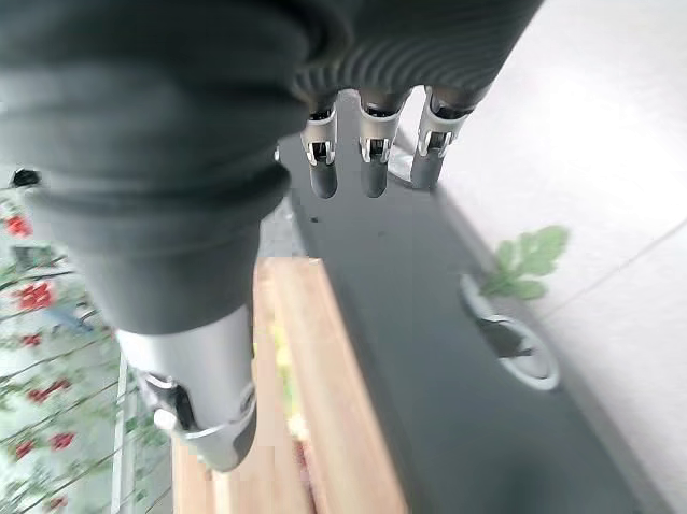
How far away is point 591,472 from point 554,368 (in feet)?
0.54

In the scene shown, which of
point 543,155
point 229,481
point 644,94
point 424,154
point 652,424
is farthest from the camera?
point 543,155

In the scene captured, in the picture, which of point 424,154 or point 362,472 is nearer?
point 424,154

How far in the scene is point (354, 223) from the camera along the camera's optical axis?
531 millimetres

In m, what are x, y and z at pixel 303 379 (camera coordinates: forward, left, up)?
(0.255, 0.031, -0.094)

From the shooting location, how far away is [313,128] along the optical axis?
14.8 centimetres

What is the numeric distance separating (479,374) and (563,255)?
0.959 feet

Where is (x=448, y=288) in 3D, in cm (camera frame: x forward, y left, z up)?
(53.9, -16.4, -5.0)

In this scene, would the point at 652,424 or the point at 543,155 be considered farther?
the point at 543,155

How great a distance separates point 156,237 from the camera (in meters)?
0.05

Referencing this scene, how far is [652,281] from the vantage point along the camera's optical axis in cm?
48.1

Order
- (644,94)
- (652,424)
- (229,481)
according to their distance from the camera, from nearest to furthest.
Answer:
(229,481) → (652,424) → (644,94)

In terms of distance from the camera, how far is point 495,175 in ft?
2.34

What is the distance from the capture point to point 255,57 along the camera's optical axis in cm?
4.8

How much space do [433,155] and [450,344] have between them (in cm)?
33.7

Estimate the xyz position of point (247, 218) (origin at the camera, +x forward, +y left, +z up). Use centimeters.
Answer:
(5.7, 1.6, 0.6)

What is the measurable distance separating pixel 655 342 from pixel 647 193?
0.669ft

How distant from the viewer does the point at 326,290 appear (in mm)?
343

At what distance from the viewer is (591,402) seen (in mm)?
528

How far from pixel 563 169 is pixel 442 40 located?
635mm

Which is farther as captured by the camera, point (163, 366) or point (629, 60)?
point (629, 60)

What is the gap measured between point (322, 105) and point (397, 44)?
0.07 metres

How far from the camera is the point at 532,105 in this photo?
65.1 cm
